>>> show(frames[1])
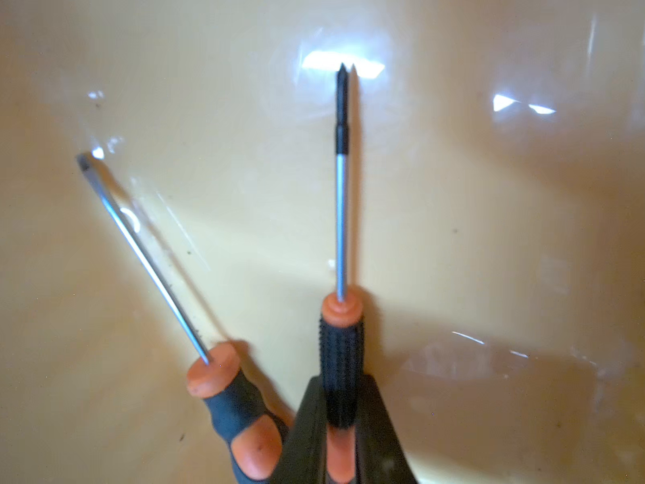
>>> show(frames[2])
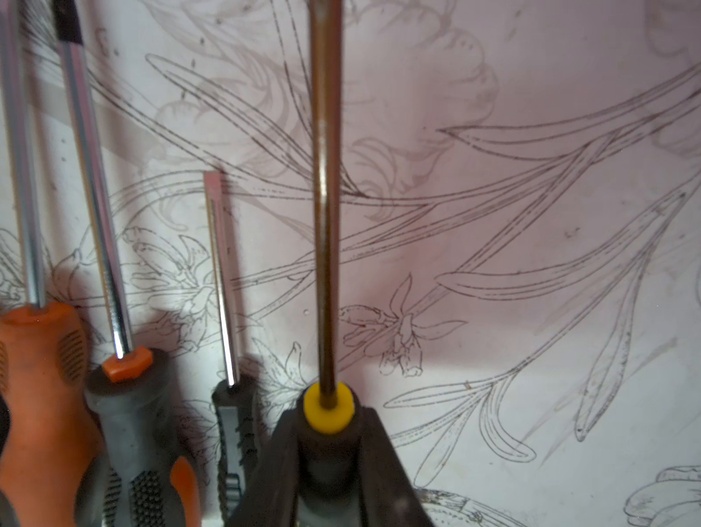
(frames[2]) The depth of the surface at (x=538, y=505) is 144 mm.
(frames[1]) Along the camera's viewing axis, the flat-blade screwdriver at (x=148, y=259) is 100 mm out.
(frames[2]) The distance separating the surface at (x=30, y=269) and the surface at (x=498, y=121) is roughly 149 mm.
